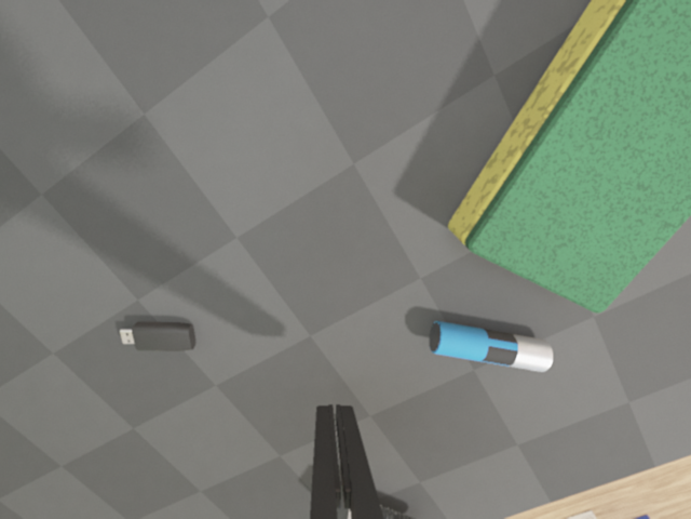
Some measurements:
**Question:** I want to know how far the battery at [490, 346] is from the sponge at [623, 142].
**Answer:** ~8.7 centimetres.

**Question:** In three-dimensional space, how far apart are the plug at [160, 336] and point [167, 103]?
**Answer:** ~9.9 centimetres.

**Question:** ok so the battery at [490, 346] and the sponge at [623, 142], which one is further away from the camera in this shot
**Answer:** The battery.

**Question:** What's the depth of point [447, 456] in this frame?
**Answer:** ~20.1 centimetres.

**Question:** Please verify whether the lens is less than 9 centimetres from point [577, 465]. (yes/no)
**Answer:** No.

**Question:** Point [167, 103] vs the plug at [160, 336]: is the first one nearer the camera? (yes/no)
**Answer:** Yes.

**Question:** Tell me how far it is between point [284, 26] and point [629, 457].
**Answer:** ~26.7 centimetres.

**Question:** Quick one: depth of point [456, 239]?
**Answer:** ~15.4 centimetres.

